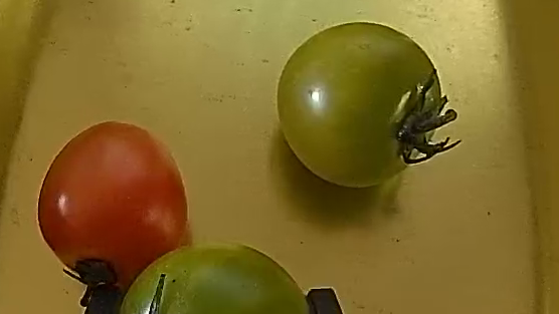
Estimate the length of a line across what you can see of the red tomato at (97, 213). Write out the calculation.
True size ≈ 3.1 cm
Edge pixels: (50, 248), (173, 158)
Apparent size = √((173 − 50)² + (248 − 158)²) = 152 px
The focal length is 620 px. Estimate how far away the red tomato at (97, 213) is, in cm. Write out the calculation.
Distance from the camera = focal length × true size ÷ apparent size = 620 × 3.1 ÷ 152 = 12.6 cm
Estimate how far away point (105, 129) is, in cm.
12.8
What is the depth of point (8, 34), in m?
0.166
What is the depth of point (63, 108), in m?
0.156
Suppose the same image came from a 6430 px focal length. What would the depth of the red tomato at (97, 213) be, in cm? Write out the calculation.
Distance from the camera = focal length × true size ÷ apparent size = 6430 × 3.1 ÷ 152 = 131.1 cm
